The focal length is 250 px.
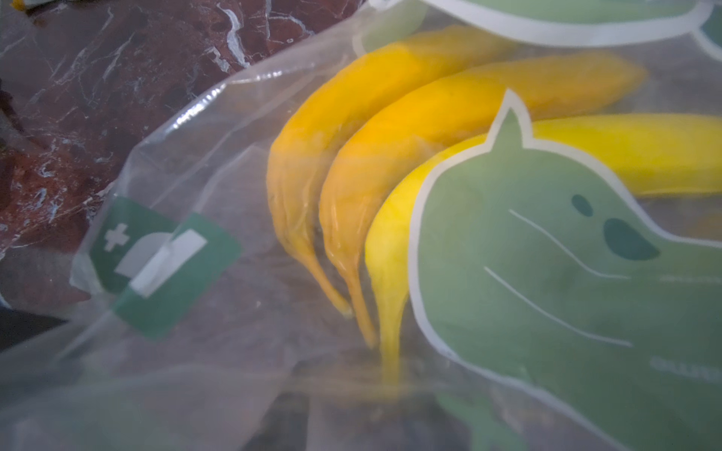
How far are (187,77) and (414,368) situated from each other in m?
0.26

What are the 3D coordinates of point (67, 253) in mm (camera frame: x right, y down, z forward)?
(-193, 17, 172)

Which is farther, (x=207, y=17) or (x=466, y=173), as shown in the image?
(x=207, y=17)

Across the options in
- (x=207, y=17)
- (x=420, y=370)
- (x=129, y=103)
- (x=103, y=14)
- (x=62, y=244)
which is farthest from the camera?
(x=103, y=14)

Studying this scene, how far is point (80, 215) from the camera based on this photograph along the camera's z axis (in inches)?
7.13

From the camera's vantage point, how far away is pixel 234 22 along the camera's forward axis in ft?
0.74

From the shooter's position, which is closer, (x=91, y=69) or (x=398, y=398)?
(x=398, y=398)

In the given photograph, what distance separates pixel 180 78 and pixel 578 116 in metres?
0.27

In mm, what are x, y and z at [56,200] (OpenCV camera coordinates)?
(-221, -19, 189)

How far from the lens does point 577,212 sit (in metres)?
0.08

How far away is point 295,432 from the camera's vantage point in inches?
2.78

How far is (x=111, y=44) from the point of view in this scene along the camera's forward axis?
24.2cm

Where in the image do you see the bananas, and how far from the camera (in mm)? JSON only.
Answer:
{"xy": [390, 128], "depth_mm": 110}

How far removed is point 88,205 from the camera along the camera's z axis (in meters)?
0.18

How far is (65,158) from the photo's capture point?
20.2 cm

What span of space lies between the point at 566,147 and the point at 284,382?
13.2 cm

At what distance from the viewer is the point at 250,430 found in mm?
93
